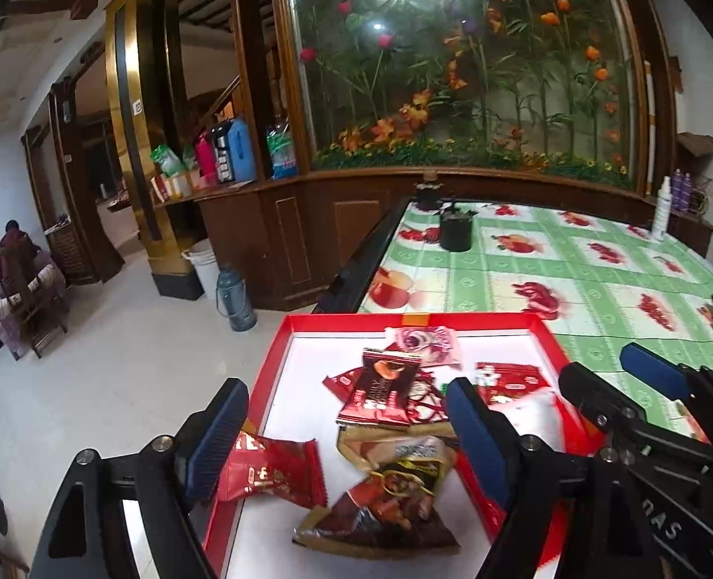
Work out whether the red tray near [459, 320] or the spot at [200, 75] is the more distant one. the spot at [200, 75]
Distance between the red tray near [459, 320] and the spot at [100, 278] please approx. 3805 millimeters
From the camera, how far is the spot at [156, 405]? approx. 1143 millimeters
